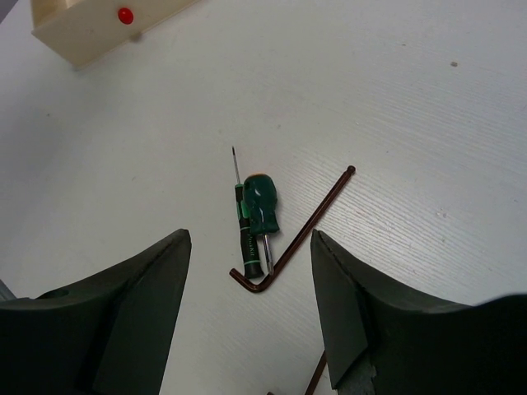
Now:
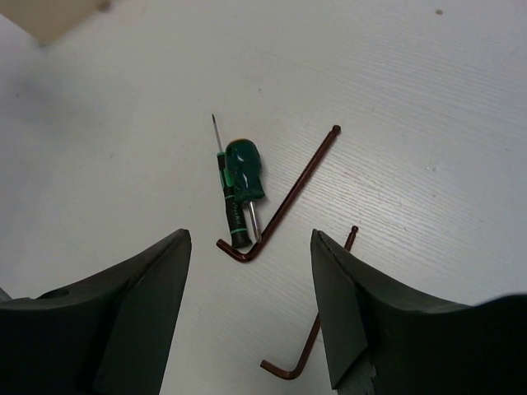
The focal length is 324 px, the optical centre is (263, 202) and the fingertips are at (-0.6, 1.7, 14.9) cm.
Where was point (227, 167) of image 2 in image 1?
[244, 200]
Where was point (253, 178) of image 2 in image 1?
[268, 212]
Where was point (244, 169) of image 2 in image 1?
[261, 204]
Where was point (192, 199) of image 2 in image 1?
[208, 227]
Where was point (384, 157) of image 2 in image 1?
[397, 200]
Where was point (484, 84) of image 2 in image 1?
[496, 136]
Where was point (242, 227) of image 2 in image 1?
[255, 259]
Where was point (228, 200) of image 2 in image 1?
[243, 231]
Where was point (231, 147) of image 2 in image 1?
[250, 182]
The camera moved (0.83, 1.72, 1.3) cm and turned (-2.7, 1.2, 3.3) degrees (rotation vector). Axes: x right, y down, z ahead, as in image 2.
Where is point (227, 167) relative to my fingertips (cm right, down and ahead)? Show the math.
Match in image 1: (244, 200)
Lens distortion: small
Without the rotation = (244, 200) rotated by (2.7, -1.2, -3.3) degrees = (237, 186)
Parallax in y = 186 - 167 = 19 px
Pixels from centre = 186 - 202 = -16 px
Depth = (focal length · move down - pixels from centre · move ahead) / parallax = (324 · 1.72 - (-16) · 1.3) / 19 = (557.28 - (-20.8)) / 19 = 578.08 / 19 = 30.4 cm
Right of the camera = (x - centre x) · depth / focal length = (227 - 263) · 30.4 / 324 = -3.4 cm
Down from the camera = (y - centre y) · depth / focal length = (167 - 202) · 30.4 / 324 = -3.3 cm
Offset = (right, down, depth) - fingertips = (-3.4, -3.3, 30.4) - (-0.6, 1.7, 14.9) = (-2.8, -5.0, 15.5) cm
Is that point where the fingertips would close? no
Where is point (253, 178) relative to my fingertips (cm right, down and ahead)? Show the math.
Match in image 1: (268, 212)
Lens distortion: small
Without the rotation = (268, 212) rotated by (2.7, -1.2, -3.3) degrees = (261, 197)
Parallax in y = 197 - 178 = 19 px
Pixels from centre = 197 - 202 = -5 px
Depth = (focal length · move down - pixels from centre · move ahead) / parallax = (324 · 1.72 - (-5) · 1.3) / 19 = (557.28 - (-6.5)) / 19 = 563.78 / 19 = 29.7 cm
Right of the camera = (x - centre x) · depth / focal length = (253 - 263) · 29.7 / 324 = -0.9 cm
Down from the camera = (y - centre y) · depth / focal length = (178 - 202) · 29.7 / 324 = -2.2 cm
Offset = (right, down, depth) - fingertips = (-0.9, -2.2, 29.7) - (-0.6, 1.7, 14.9) = (-0.3, -3.9, 14.8) cm
Is that point where the fingertips would close? no
